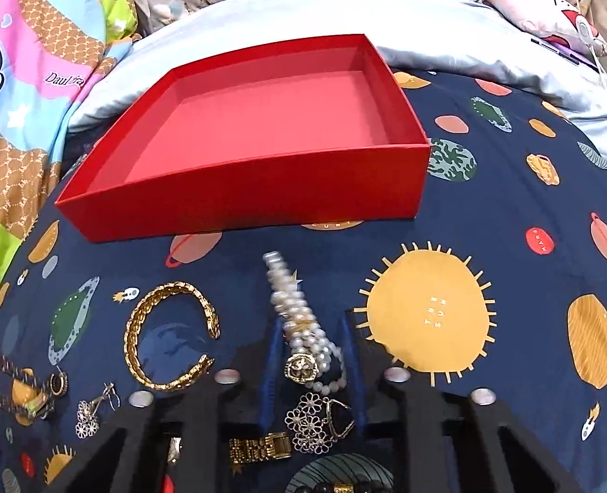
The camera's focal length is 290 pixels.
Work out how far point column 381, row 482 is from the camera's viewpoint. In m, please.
0.082 metres

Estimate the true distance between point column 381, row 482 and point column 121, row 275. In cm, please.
18.7 centimetres

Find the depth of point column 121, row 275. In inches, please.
6.4 inches

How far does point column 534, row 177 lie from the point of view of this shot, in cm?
16.2 centimetres

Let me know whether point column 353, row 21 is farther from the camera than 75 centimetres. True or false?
false

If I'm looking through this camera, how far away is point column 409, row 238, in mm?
146 millimetres

